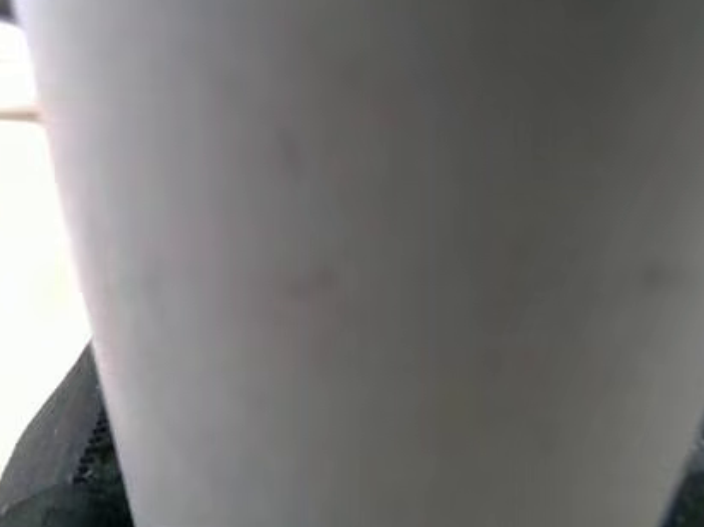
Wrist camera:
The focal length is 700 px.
Where along the depth axis is the surface at x=338, y=105, counting from the camera? Tell me briefly. 0.042 m, roughly.
Out of the surface at x=444, y=76 and the surface at x=141, y=521, which is closer in? Tell me briefly. That's the surface at x=444, y=76.
What distance is there between the surface at x=345, y=390 and the surface at x=213, y=127? Tell me briefly. I get 0.022 m.
Distance between the surface at x=444, y=76 and the surface at x=338, y=105 please
Tell me briefly. Just about 0.006 m.
